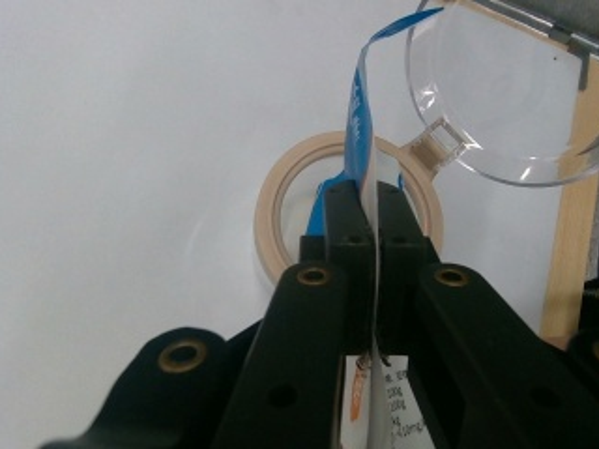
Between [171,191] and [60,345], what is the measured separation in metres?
0.10

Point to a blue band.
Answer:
[362,120]

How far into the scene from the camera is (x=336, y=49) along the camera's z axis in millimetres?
289

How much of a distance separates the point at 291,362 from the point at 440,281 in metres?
0.04

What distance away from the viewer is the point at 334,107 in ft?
0.92

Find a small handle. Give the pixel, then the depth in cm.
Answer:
(437, 146), 16.7 cm

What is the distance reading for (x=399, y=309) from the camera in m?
0.09

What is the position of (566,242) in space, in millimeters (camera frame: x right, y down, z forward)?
(196, 13, 281)

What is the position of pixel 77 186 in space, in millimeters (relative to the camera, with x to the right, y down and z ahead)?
(-130, -23, 249)

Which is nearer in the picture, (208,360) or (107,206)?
(208,360)

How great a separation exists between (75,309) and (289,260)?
145mm

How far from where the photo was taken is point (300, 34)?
288 mm

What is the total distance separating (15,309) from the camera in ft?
0.76

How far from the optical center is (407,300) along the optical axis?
86 millimetres

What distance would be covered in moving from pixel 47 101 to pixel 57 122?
0.048 ft

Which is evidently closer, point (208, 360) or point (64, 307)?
point (208, 360)

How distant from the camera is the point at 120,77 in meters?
0.27

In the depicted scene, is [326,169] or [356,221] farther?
[326,169]

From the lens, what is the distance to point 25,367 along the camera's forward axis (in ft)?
0.74

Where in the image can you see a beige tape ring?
(274, 212)
